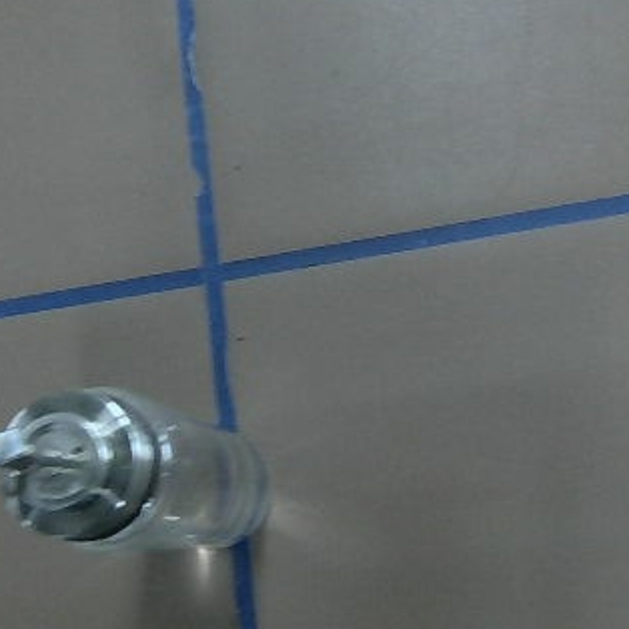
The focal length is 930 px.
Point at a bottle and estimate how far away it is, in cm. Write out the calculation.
Position in the image: (109, 471)
Endpoints: (96, 545), (140, 397)
Span in pixels = sqrt((140 - 96)**2 + (545 - 397)**2) = 154 px
Physical span ~ 5.4 cm
Distance = focal length * physical span / span in pixels = 930 * 5.4 / 154 = 32.6 cm
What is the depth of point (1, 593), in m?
0.482
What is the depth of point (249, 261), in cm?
49.3
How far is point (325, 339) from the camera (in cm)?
47.9
